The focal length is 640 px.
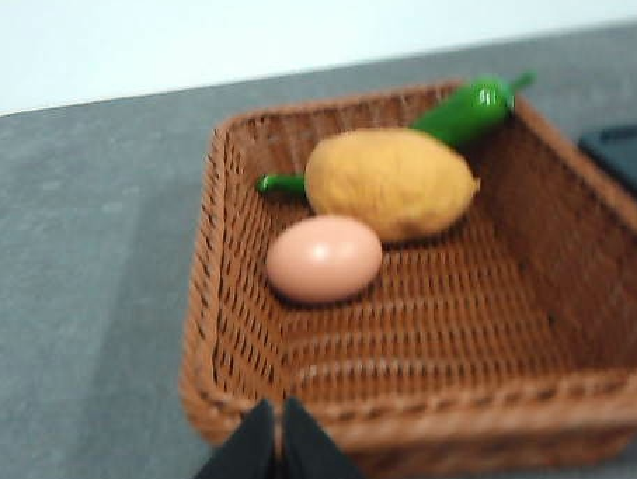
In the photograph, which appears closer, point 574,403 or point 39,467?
point 574,403

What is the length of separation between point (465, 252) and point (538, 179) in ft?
0.177

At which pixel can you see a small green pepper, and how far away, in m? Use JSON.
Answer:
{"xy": [465, 111], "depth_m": 0.393}

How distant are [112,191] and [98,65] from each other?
0.820 feet

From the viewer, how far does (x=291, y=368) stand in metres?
0.292

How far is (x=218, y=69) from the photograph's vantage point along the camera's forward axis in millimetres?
711

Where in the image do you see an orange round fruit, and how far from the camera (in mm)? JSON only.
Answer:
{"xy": [390, 180], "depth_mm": 338}

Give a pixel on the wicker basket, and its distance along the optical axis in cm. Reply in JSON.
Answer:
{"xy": [242, 350], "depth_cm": 26.5}

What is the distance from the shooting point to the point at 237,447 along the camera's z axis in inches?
3.90

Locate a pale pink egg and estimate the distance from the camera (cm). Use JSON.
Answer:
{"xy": [324, 260], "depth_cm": 30.9}

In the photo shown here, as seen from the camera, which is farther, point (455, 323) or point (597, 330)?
point (455, 323)

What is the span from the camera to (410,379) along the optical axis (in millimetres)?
282

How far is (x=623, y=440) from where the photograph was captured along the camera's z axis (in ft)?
0.776

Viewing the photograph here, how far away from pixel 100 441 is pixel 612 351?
221 millimetres

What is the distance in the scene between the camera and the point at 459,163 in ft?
1.163

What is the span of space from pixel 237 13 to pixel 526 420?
59.2 centimetres

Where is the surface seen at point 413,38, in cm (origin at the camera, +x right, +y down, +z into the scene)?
(10.5, -22.5, 73.4)

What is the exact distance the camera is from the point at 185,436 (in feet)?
0.901

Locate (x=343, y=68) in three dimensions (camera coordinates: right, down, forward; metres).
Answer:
(0.027, -0.192, 0.728)

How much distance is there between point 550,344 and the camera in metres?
0.295

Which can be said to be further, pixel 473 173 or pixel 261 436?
pixel 473 173
